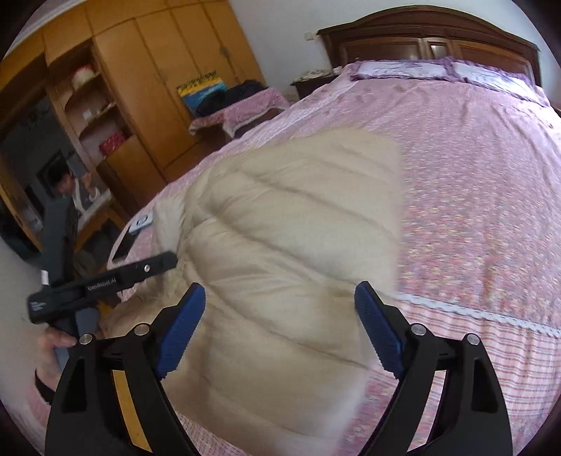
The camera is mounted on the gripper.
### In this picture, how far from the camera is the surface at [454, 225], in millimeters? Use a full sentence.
The camera is separated from the surface at [454, 225] by 175 millimetres.

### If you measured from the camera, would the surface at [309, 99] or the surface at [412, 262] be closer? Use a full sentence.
In the comparison between the surface at [309, 99] and the surface at [412, 262], the closer to the camera is the surface at [412, 262].

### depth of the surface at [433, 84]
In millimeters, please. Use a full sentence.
The depth of the surface at [433, 84] is 666 millimetres.

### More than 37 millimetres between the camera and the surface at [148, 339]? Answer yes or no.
Yes.

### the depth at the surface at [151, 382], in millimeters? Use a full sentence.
From the lens, the surface at [151, 382] is about 44 millimetres away.

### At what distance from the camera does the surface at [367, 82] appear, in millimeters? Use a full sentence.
The camera sees the surface at [367, 82] at a depth of 924 millimetres.

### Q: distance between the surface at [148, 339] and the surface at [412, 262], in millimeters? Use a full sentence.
The distance of the surface at [148, 339] from the surface at [412, 262] is about 209 millimetres.

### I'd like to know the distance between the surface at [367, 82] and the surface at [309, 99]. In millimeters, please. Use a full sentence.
The straight-line distance between the surface at [367, 82] and the surface at [309, 99] is 377 millimetres.

